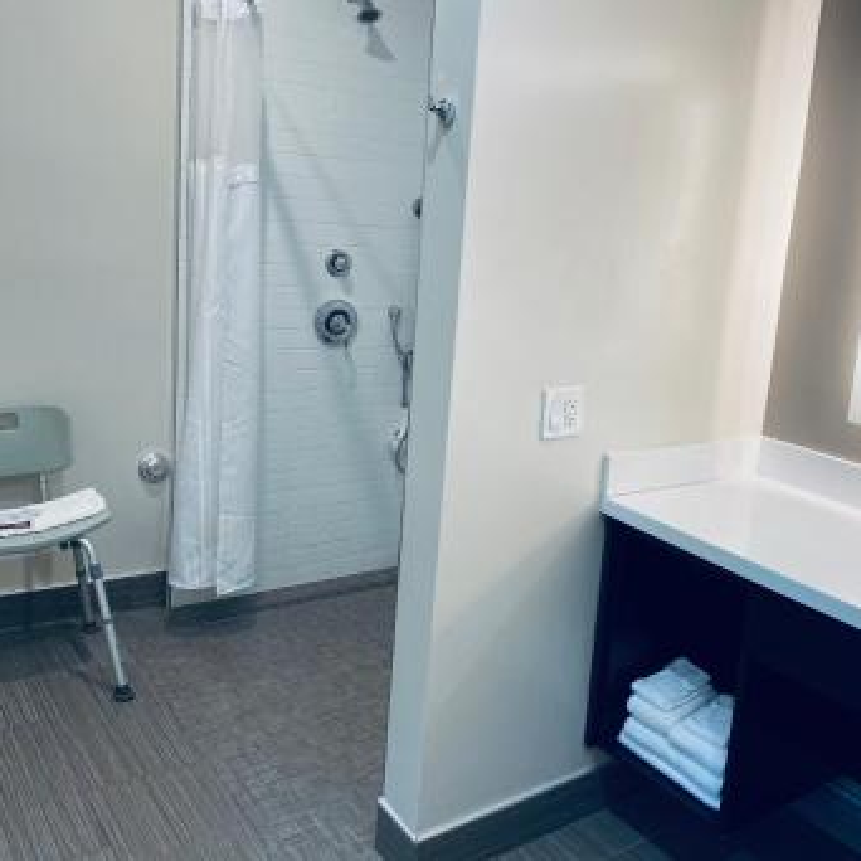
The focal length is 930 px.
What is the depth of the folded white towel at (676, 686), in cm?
210.0
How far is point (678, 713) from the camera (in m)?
2.05
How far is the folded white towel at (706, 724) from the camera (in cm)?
199.3
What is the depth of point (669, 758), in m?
2.00
